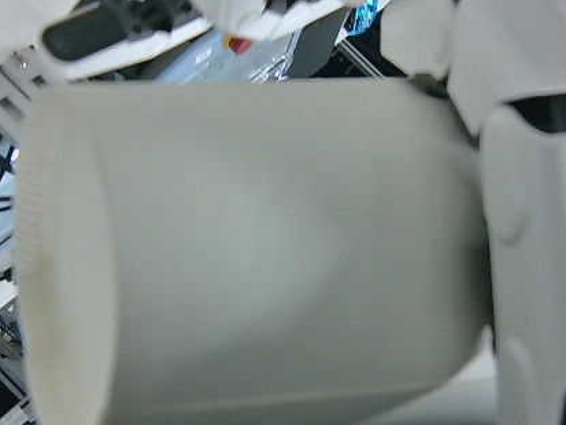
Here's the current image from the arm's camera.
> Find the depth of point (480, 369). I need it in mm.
Approximately 95mm.
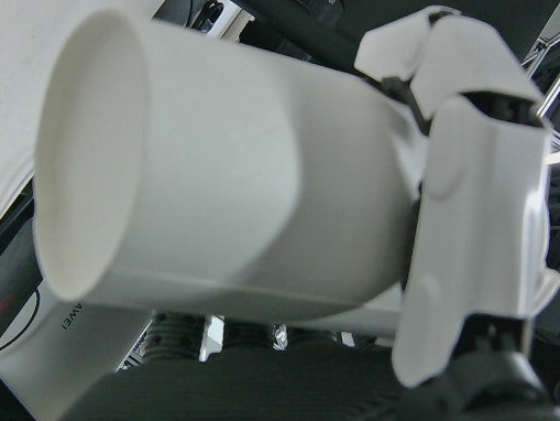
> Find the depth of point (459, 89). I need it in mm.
Approximately 85mm.
